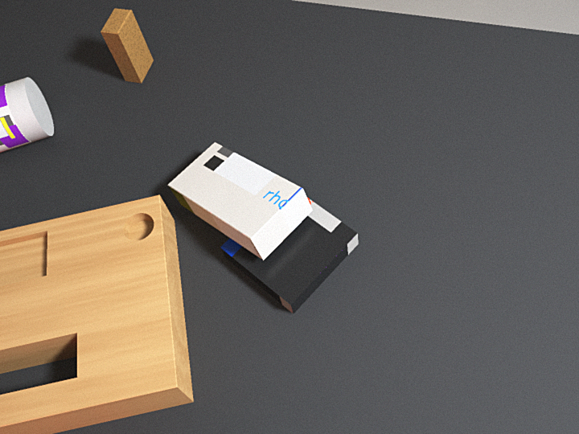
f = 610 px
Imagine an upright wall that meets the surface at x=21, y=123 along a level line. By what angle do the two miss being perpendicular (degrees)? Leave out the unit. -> 65
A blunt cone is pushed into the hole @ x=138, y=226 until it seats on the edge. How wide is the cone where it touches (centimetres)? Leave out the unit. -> 2.1
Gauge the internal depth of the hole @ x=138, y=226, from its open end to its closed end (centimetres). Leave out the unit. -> 1.0
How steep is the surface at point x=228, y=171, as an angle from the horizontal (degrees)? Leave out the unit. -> 15
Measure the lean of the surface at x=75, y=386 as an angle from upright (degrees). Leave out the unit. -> 90
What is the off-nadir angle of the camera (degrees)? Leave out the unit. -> 31
